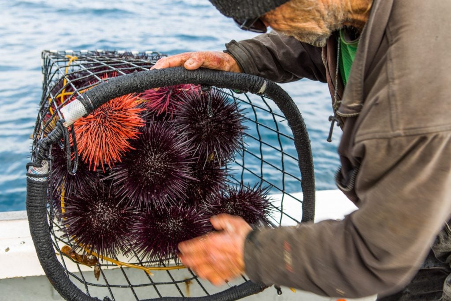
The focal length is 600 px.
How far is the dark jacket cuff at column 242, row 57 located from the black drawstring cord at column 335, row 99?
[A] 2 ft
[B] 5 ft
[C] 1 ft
C
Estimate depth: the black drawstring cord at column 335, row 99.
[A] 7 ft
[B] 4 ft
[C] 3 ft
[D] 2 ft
B
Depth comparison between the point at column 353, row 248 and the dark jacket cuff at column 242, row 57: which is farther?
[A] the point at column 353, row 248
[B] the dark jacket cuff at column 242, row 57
B
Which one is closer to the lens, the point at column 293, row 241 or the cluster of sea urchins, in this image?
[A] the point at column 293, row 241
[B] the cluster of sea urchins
A
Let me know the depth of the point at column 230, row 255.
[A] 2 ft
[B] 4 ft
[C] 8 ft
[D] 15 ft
B
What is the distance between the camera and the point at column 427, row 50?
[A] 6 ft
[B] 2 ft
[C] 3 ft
C
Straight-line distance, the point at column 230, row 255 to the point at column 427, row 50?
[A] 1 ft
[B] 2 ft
B
